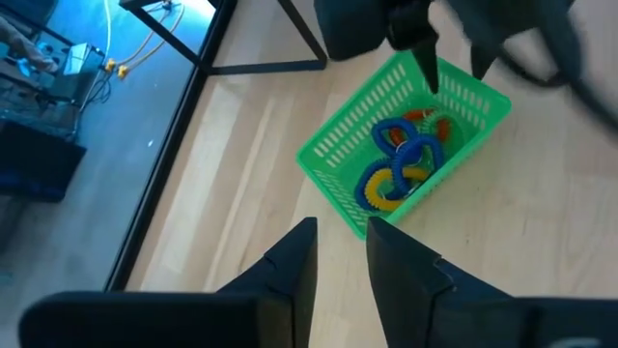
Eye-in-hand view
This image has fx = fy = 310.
The green basket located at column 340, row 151: still ahead of the fingertips after they advance 10 cm in the direction they face? Answer yes or no.
Answer:
yes
